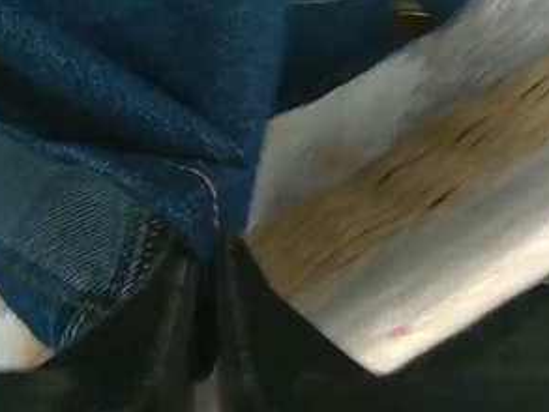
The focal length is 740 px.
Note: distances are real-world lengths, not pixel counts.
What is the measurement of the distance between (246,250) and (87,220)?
0.108 ft

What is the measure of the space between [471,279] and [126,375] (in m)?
0.091

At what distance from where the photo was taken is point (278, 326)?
0.096 metres

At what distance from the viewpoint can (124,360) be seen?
0.084 metres

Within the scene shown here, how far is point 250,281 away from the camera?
0.115m

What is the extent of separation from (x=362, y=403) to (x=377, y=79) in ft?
1.011

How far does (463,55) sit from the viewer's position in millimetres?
337

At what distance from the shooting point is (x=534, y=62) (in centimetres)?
33.6

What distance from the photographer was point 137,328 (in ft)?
0.308

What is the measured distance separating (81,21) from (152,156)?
0.030 meters

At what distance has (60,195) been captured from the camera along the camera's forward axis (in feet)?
0.473

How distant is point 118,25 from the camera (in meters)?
0.141

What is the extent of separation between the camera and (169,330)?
0.309 feet

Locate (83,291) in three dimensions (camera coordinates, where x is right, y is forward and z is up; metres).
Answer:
(-0.038, 0.144, -0.017)

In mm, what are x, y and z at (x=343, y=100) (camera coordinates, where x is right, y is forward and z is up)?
(31, 332, 48)

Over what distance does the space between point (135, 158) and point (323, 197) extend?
19.0 cm

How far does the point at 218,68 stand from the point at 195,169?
0.069ft

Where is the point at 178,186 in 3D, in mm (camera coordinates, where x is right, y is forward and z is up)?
(-18, 134, 4)
